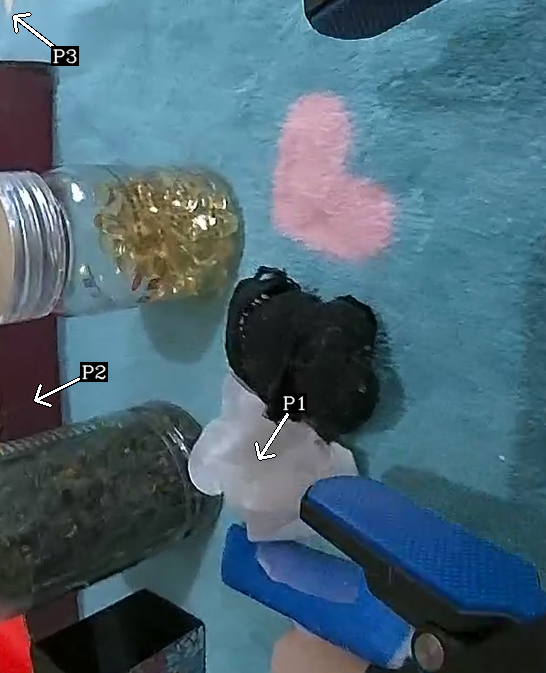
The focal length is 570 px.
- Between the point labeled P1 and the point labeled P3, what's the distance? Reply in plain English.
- Going straight from the point labeled P1 to the point labeled P3 covers 10.0 inches.
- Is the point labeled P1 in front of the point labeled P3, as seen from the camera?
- Yes.
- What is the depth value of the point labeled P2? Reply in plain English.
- By my estimate, the point labeled P2 is 9.9 inches from the camera.
